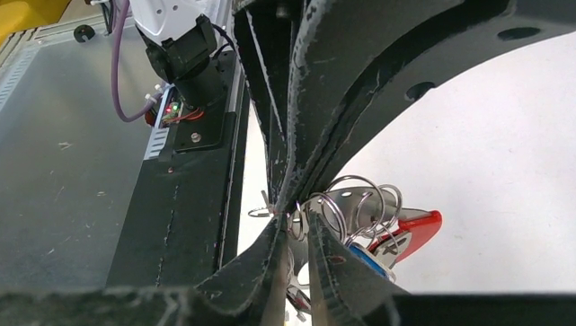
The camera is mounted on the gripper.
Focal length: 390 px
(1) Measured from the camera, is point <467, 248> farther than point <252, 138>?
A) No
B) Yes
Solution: A
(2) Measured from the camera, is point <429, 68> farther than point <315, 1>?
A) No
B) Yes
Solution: B
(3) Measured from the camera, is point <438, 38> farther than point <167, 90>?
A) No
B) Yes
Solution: A
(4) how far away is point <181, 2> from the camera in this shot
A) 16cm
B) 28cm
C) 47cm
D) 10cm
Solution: C
